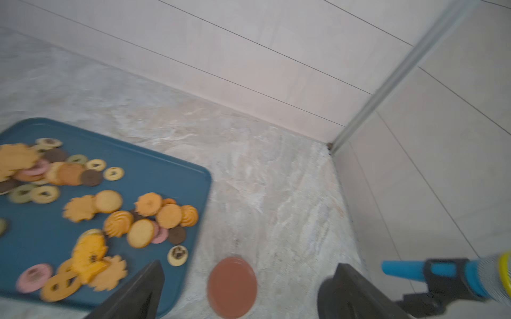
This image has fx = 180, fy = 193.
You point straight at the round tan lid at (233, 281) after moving 0.026 metres to the left and 0.209 metres down.
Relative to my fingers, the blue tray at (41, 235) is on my left.
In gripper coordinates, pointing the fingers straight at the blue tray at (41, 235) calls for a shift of 0.310 metres to the left and 0.113 metres down.
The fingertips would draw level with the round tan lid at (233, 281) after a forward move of 0.131 metres.
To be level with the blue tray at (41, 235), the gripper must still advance 0.133 metres.
